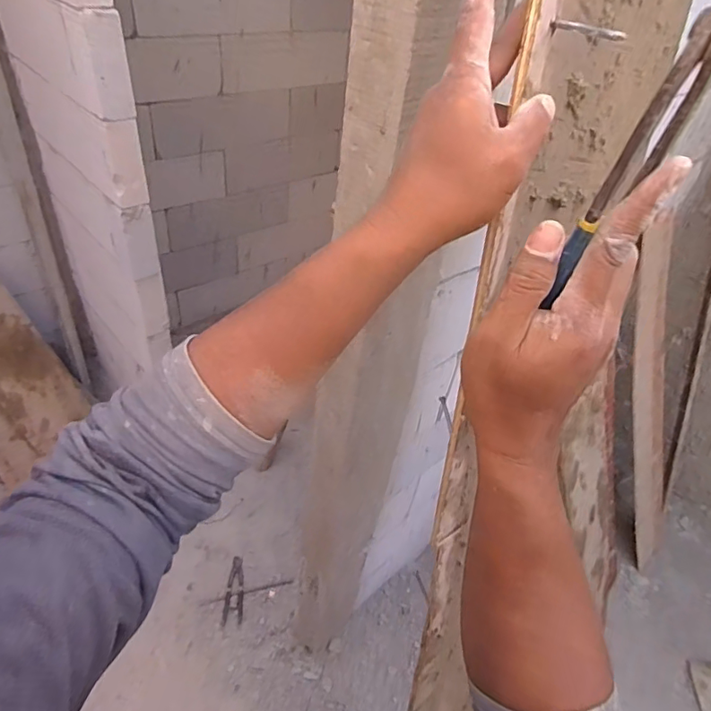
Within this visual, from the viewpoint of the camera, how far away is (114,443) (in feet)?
1.006

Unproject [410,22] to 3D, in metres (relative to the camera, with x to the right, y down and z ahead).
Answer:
(0.050, -0.301, 0.463)

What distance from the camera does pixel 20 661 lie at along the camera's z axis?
0.234m

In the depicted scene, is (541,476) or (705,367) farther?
(705,367)

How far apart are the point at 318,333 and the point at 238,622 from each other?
1.514 metres

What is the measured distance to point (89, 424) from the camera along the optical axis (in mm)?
320

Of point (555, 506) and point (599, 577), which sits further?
point (599, 577)

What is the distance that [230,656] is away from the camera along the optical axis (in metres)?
1.484

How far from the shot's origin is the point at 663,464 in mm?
1766

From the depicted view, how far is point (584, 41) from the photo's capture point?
1.052 feet

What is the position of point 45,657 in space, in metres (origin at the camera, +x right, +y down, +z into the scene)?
(-0.146, 0.142, 0.242)

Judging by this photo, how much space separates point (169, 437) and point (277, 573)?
150.3 cm

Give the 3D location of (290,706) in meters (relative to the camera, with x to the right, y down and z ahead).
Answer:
(-0.176, 0.946, 1.387)

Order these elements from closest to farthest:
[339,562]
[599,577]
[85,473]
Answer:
[85,473]
[339,562]
[599,577]

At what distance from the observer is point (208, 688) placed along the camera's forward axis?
1.424m

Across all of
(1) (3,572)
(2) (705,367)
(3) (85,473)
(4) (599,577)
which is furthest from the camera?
(2) (705,367)

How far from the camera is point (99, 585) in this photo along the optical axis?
10.70 inches

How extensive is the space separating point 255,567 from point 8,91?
1611mm

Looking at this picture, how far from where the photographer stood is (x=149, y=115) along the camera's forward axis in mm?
1793

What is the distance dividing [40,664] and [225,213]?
2.156 metres

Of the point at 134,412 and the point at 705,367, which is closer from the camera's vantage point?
the point at 134,412

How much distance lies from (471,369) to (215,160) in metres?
2.022

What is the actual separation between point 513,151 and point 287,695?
1.556 meters
